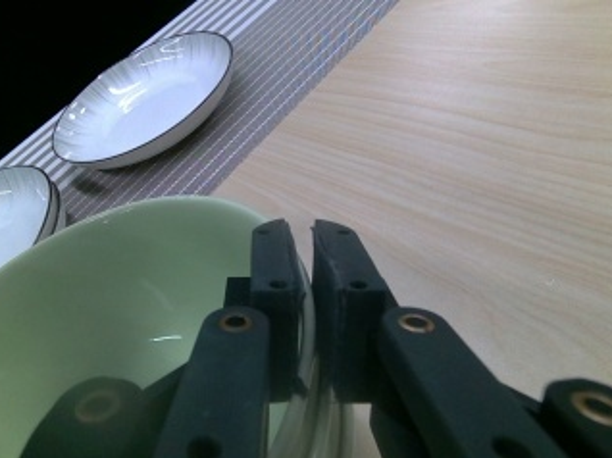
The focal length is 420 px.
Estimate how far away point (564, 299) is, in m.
0.17
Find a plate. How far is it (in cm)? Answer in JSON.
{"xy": [151, 99], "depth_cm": 42.4}
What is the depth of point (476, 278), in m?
0.19
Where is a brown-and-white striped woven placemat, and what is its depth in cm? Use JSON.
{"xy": [293, 37], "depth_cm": 39.5}
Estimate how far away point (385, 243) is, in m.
0.22
